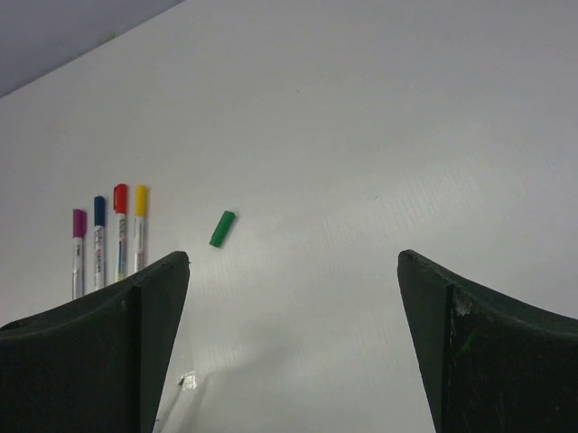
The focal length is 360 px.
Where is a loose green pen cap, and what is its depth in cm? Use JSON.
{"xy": [222, 228], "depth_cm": 38.3}
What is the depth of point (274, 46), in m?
0.447
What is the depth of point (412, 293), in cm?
13.1
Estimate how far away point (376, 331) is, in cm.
31.1
